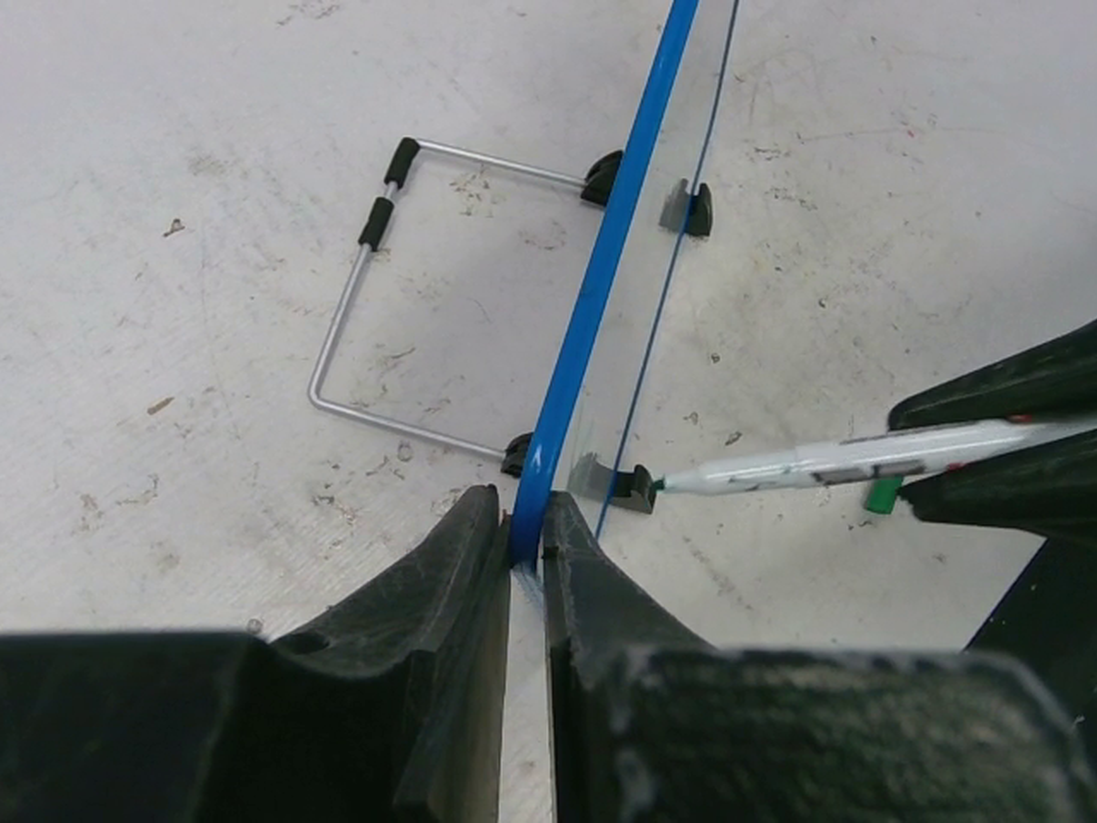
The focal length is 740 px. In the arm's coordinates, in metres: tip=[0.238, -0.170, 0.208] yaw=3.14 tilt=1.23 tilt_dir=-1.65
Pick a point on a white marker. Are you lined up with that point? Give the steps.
White marker: at (928, 450)
Going straight down, the gripper lands at: (522, 504)
Gap right in the image ≈ 0.086 m
Gap up in the image ≈ 0.013 m
Image right, in the arm's axes = (cos(yaw), sin(yaw)) = (cos(3.14), sin(3.14)) = (-1.000, 0.002)
Image up, in the arm's axes = (-sin(yaw), cos(yaw)) = (-0.002, -1.000)
Move = gap right × image right + gap up × image up = 0.086 × (-1.000, 0.002) + 0.013 × (-0.002, -1.000) = (-0.086, -0.013) m
Goal = tip + move = (0.238, -0.170) + (-0.086, -0.013) = (0.152, -0.183) m
Length of the move = √((-0.086)² + (-0.013)²) = 0.087 m
Lined up (within 0.02 m)? 0.087 ≥ 0.02, so no
